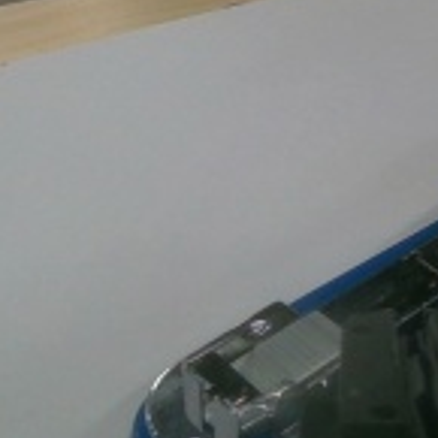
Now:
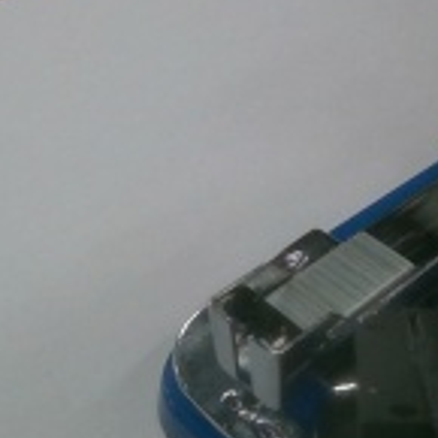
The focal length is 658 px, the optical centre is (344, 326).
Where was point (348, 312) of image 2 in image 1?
[300, 379]
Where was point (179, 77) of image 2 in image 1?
[165, 149]
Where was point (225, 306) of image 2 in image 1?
[194, 366]
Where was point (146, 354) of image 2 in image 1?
[119, 402]
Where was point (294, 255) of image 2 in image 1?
[258, 323]
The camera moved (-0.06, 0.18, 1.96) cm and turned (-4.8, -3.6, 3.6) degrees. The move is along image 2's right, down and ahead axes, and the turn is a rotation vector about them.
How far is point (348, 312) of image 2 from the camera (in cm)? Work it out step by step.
In image 1: (300, 379)
Lens distortion: small
With the camera's turn undone = (300, 379) rotated by (4.8, 3.6, -3.6) degrees = (343, 325)
Shift in y = 325 - 312 = 13 px
Pixels from centre = 325 - 326 = -1 px
Depth = (focal length * move down - pixels from centre * move ahead) / shift = (658 * 0.18 - (-1) * 1.96) / 13 = (118.44 - (-1.96)) / 13 = 120.4 / 13 = 9.3 cm
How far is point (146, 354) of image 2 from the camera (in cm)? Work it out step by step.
In image 1: (119, 402)
Lens distortion: small
With the camera's turn undone = (119, 402) rotated by (4.8, 3.6, -3.6) degrees = (169, 358)
Shift in x = 169 - 146 = 23 px
Pixels from centre = 169 - 344 = -175 px
Depth = (focal length * move right - pixels from centre * move ahead) / shift = (658 * (-0.06) - (-175) * 1.96) / 23 = (-39.48 - (-343)) / 23 = 303.52 / 23 = 13.2 cm
